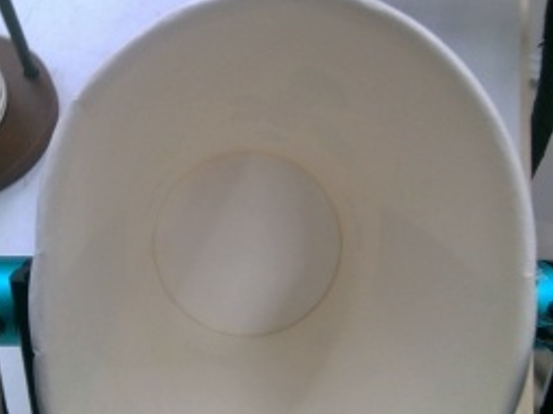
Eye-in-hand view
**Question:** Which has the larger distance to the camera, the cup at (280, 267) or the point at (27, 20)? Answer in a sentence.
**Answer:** When the cup at (280, 267) and the point at (27, 20) are compared by camera distance, the farther is the point at (27, 20).

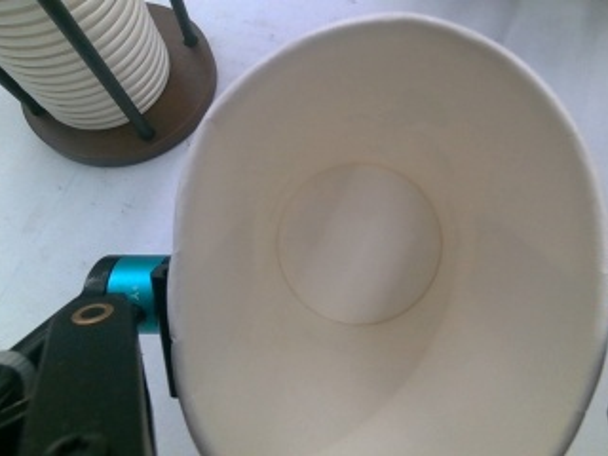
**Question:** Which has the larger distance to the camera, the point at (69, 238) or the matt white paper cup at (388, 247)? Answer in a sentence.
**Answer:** When the point at (69, 238) and the matt white paper cup at (388, 247) are compared by camera distance, the farther is the point at (69, 238).

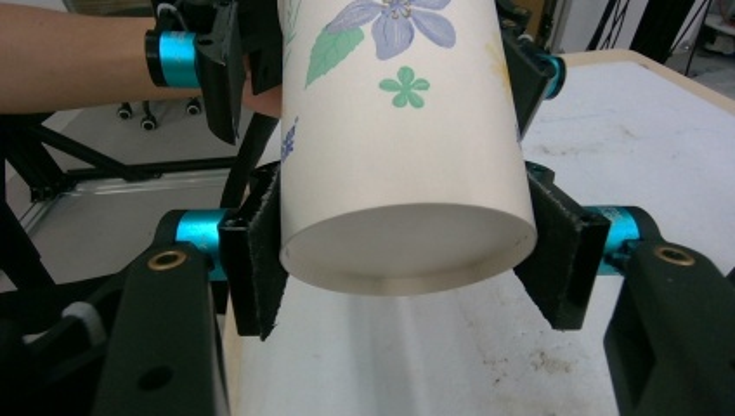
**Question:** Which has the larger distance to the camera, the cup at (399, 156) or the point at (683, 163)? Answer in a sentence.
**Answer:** When the cup at (399, 156) and the point at (683, 163) are compared by camera distance, the farther is the point at (683, 163).

